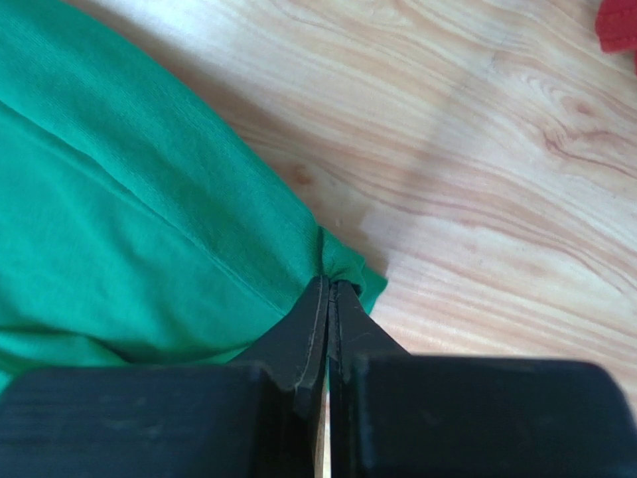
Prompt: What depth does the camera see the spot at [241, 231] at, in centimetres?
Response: Approximately 17.1 cm.

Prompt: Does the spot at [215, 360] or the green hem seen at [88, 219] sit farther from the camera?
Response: The spot at [215, 360].

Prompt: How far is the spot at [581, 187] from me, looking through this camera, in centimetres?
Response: Approximately 16.6 cm.

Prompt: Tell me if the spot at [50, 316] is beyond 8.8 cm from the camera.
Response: Yes.

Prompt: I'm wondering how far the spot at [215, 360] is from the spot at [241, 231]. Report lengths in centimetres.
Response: Approximately 7.2 cm.

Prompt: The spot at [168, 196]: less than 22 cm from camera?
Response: Yes.

